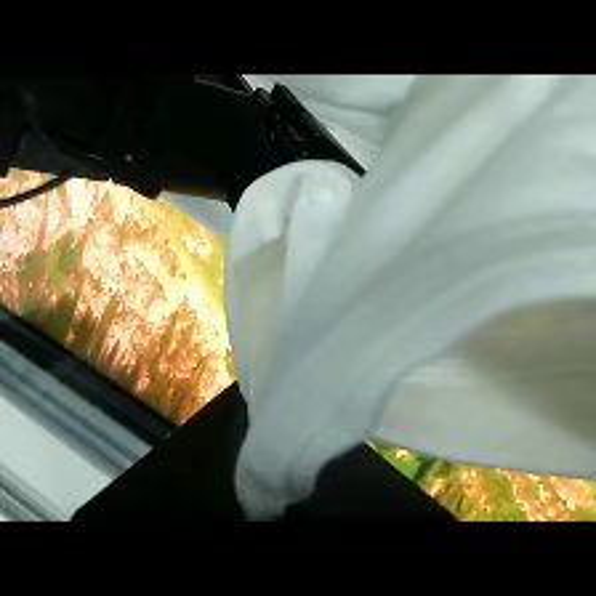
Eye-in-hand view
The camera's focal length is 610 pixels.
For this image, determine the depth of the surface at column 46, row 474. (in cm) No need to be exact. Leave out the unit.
63
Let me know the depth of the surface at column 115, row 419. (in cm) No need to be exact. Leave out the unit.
59
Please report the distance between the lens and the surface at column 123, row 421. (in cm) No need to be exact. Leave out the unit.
58
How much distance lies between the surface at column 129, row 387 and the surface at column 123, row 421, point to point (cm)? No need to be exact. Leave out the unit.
4
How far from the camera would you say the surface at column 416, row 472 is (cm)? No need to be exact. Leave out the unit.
47
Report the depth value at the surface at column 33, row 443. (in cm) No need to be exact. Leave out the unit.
63
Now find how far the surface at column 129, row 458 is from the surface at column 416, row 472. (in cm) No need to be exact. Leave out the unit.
27
